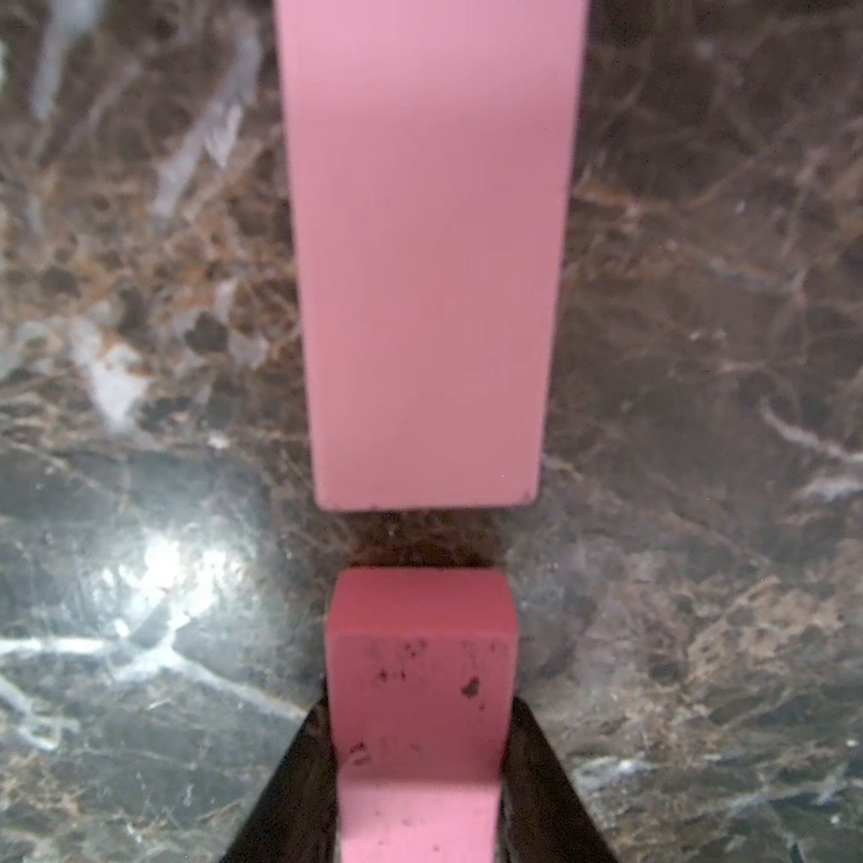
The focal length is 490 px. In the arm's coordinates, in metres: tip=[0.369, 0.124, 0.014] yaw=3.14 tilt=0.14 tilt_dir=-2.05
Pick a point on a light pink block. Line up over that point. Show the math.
Light pink block: pixel (421, 656)
Where the gripper would land: (417, 719)
Gap right in the image ≈ -0.001 m
Gap up in the image ≈ 0.027 m
Image right, in the arm's axes = (cos(yaw), sin(yaw)) = (cos(3.14), sin(3.14)) = (-1.000, 0.002)
Image up, in the arm's axes = (-sin(yaw), cos(yaw)) = (-0.002, -1.000)
Move = gap right × image right + gap up × image up = -0.001 × (-1.000, 0.002) + 0.027 × (-0.002, -1.000) = (0.001, -0.027) m
Goal = tip + move = (0.369, 0.124) + (0.001, -0.027) = (0.370, 0.097) m
Distance to move = √(0.001² + (-0.027)²) = 0.027 m
Lined up already (within 0.02 m)? 0.027 ≥ 0.02, so no
